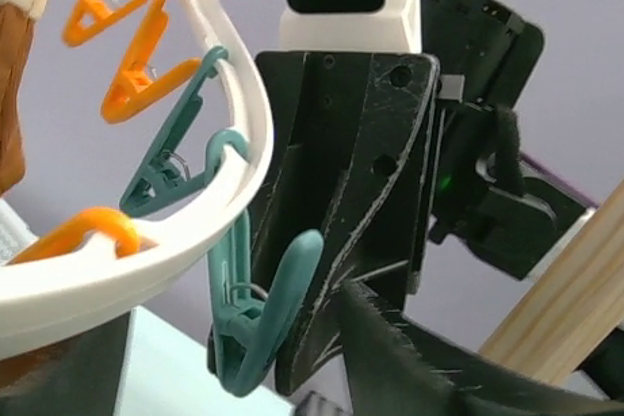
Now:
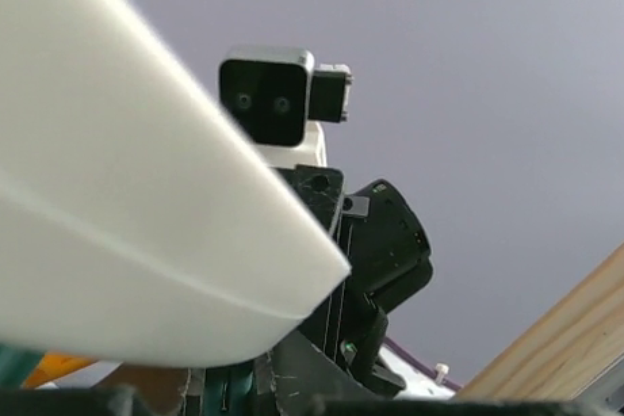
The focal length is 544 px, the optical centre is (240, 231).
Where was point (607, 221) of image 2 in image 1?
out of view
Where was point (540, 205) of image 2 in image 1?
out of view
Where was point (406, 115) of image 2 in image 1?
out of view
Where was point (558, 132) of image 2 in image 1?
out of view
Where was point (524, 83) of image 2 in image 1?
out of view
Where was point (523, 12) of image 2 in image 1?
out of view
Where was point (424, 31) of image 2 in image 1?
out of view
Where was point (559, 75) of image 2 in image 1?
out of view
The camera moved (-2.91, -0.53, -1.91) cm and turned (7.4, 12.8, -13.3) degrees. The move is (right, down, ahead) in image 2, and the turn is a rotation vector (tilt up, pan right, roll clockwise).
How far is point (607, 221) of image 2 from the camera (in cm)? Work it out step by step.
Match in image 1: out of view, so can't triangulate
Depth by eye ≈ 67.7 cm
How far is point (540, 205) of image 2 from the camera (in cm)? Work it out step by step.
Match in image 1: out of view, so can't triangulate
Depth by eye ≈ 67.7 cm
